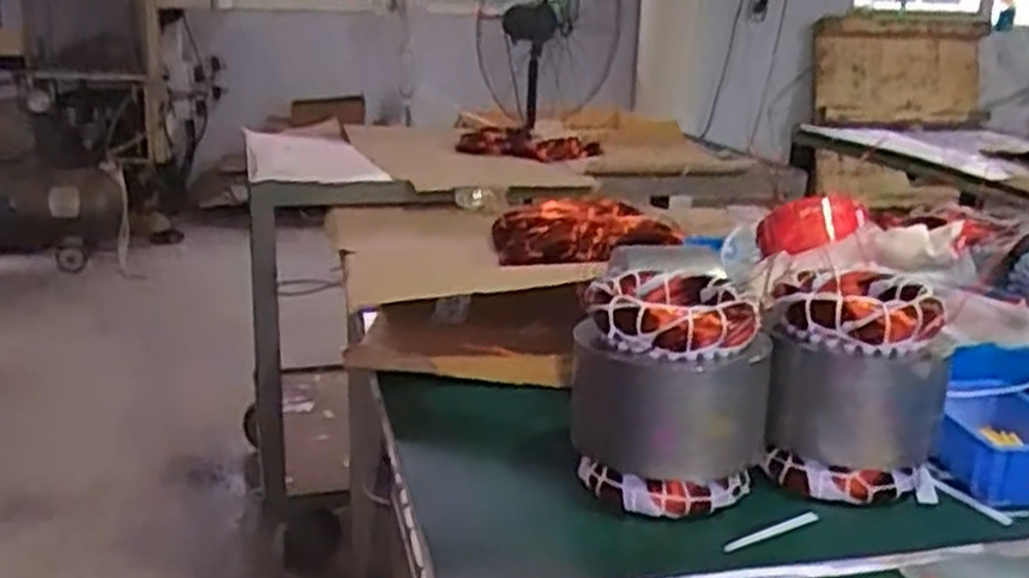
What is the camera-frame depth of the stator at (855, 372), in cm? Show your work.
Edges: (857, 268), (857, 504)
Physical size across the view ≈ 19.4 cm
Size in pixels = 504 - 268 = 236 px
Focal length ≈ 960 px
Distance from the camera = focal length · physical size / size in pixels = 960 · 19.4 / 236 = 78.9 cm
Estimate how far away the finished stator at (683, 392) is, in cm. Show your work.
Edges: (670, 271), (670, 518)
Physical size across the view ≈ 19.9 cm
Size in pixels = 518 - 271 = 247 px
Distance from the camera = focal length · physical size / size in pixels = 960 · 19.9 / 247 = 77.3 cm
